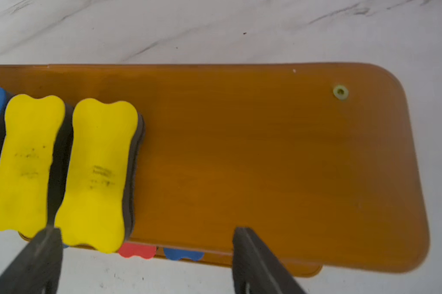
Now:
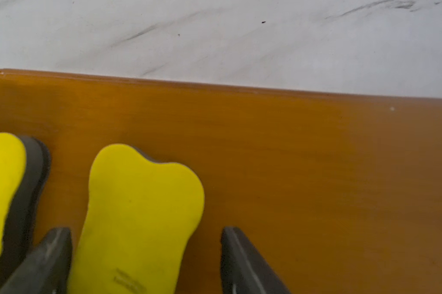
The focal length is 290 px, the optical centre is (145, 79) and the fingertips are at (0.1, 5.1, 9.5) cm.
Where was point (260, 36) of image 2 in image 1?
[242, 44]
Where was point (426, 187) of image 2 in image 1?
[316, 117]
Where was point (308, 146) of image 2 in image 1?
[241, 96]
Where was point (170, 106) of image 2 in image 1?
[154, 78]
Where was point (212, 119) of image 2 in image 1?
[181, 83]
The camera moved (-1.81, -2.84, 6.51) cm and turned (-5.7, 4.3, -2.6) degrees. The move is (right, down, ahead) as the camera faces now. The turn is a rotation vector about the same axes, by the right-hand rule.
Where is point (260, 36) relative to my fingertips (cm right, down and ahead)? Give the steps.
Match in image 1: (242, 44)
Lens distortion: small
Corrected for the turn = (242, 44) rotated by (5.7, -4.3, 2.6) degrees = (222, 19)
Shift in x = 222 - 260 = -38 px
Pixels from centre = 222 - 145 = 77 px
Depth = (focal length · move right - pixels from centre · move ahead) / shift = (290 · (-1.81) - 77 · 6.51) / (-38) = (-524.9 - 501.27) / (-38) = -1026.17 / (-38) = 27.0 cm
Right of the camera ≈ 10.8 cm
Down from the camera ≈ -3.7 cm
Offset = (right, down, depth) - fingertips = (10.8, -3.7, 27.0) - (0.1, 5.1, 9.5) = (10.7, -8.8, 17.5) cm
If I closed now, would that point be between the fingertips? no
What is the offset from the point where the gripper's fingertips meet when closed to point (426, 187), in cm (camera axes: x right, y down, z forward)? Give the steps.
Match in image 1: (316, 117)
Lens distortion: small
Corrected for the turn = (316, 117) rotated by (5.7, -4.3, 2.6) degrees = (285, 94)
Shift in x = 285 - 426 = -141 px
Pixels from centre = 285 - 145 = 140 px
Depth = (focal length · move right - pixels from centre · move ahead) / shift = (290 · (-1.81) - 140 · 6.51) / (-141) = (-524.9 - 911.4) / (-141) = -1436.3 / (-141) = 10.2 cm
Right of the camera ≈ 9.9 cm
Down from the camera ≈ 3.6 cm
Offset = (right, down, depth) - fingertips = (9.9, 3.6, 10.2) - (0.1, 5.1, 9.5) = (9.8, -1.5, 0.7) cm
If I closed now, would that point be between the fingertips? no
